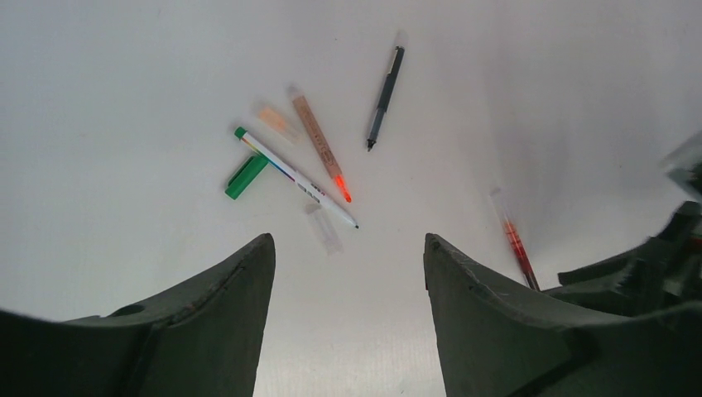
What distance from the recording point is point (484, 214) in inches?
13.99

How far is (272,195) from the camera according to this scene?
0.308 metres

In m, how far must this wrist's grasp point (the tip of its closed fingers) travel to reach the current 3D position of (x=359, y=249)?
0.176

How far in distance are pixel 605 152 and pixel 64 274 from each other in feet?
1.741

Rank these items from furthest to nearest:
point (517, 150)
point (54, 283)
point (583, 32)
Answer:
1. point (583, 32)
2. point (517, 150)
3. point (54, 283)

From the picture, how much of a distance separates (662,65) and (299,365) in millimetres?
530

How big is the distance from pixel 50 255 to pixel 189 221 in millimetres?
102

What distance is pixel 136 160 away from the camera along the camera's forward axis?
28.4 centimetres

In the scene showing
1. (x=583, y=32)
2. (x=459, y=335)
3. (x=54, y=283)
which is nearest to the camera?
(x=459, y=335)

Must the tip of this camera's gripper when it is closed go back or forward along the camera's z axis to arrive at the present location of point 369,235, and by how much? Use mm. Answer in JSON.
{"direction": "forward", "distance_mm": 177}

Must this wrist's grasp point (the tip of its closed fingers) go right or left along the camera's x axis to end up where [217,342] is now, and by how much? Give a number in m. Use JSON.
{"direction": "left", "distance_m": 0.031}

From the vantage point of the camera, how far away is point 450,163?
0.350m

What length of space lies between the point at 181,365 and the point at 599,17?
1.712 feet

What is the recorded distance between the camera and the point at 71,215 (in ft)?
0.890

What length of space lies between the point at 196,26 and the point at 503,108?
302mm

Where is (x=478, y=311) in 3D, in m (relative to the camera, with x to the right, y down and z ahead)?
(0.030, 0.027, 0.085)

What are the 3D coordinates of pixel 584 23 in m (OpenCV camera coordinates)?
(0.263, -0.200, 0.399)

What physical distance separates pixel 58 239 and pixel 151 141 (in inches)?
3.94

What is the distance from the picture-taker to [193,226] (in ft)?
0.956

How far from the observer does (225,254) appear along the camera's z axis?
11.66 inches

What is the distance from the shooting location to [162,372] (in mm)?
61

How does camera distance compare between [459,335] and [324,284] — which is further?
[324,284]

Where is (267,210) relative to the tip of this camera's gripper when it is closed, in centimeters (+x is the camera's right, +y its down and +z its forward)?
(-7.2, -0.9, 15.7)

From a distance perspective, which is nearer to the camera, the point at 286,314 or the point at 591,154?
the point at 286,314

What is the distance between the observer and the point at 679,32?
43.2 centimetres

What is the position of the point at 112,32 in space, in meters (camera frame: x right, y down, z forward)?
(-0.195, -0.136, 0.286)

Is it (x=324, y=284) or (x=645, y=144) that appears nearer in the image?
(x=324, y=284)
